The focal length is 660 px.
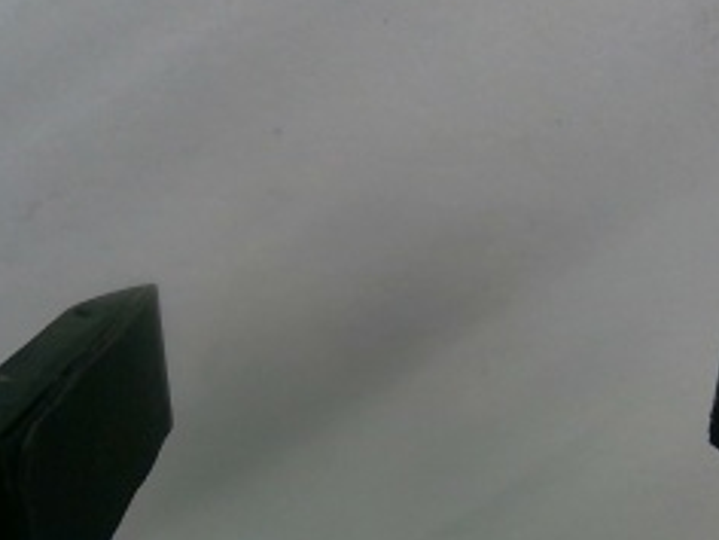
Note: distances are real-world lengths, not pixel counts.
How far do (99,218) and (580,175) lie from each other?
0.11 meters

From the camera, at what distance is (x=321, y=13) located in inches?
5.85

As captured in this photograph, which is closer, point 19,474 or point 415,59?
point 19,474

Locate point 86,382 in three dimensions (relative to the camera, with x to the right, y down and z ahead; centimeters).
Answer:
(-3.0, 1.3, 7.4)

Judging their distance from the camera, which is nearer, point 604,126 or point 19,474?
point 19,474

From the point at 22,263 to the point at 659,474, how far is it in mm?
163

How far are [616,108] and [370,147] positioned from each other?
59 mm

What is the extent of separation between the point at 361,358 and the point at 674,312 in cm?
7.8

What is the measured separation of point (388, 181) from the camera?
6.06 inches

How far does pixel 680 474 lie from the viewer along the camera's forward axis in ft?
0.55

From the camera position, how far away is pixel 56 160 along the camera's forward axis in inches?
5.91

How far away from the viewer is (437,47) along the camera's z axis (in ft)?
0.49

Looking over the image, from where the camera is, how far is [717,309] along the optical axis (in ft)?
0.53

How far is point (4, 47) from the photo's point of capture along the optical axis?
147mm

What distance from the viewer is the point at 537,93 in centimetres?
15.3

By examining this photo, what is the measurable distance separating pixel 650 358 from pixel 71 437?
0.14m

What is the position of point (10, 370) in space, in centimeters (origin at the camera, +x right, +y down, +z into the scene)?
(-3.8, 1.1, 7.3)

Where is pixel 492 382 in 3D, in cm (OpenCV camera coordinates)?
(3.2, 2.8, 16.1)

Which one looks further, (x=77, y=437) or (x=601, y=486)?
(x=601, y=486)

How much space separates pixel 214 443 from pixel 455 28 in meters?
0.11

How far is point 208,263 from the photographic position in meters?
0.15
